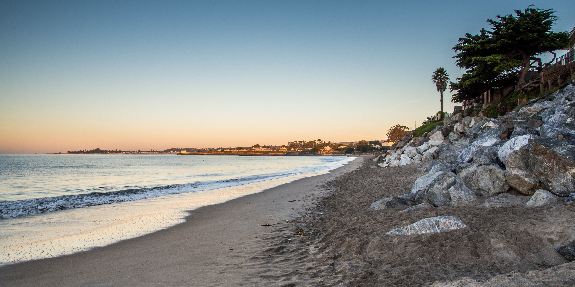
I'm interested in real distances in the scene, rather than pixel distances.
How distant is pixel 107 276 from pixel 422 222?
473cm

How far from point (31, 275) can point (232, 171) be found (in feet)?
95.8

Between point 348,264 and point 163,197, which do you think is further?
point 163,197

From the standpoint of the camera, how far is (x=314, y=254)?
4.38 m

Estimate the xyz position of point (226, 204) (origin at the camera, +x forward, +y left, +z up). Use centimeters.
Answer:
(1026, 225, -223)

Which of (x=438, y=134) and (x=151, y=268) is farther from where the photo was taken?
(x=438, y=134)

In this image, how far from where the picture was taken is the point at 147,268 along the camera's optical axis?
13.5ft

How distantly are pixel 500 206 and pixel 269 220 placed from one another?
4.88 metres

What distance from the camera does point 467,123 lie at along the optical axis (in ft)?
66.2

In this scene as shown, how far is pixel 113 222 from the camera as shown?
765 cm

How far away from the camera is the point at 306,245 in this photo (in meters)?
4.89

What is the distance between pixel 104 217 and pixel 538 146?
1116 centimetres

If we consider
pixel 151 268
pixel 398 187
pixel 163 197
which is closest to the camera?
pixel 151 268

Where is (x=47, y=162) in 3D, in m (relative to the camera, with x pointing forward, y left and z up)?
(60.47, 51.80, -4.06)

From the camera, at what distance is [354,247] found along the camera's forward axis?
4359mm

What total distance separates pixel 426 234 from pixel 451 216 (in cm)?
65

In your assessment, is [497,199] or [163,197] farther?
[163,197]

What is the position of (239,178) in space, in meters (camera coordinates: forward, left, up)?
(23.23, 3.97, -2.93)

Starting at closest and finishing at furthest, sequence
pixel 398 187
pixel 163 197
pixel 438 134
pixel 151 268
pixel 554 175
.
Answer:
pixel 151 268 → pixel 554 175 → pixel 398 187 → pixel 163 197 → pixel 438 134

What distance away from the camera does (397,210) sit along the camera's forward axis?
20.5ft

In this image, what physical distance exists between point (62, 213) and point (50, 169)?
35.1 metres

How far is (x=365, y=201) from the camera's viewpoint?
28.1 ft

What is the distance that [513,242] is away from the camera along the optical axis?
12.1ft
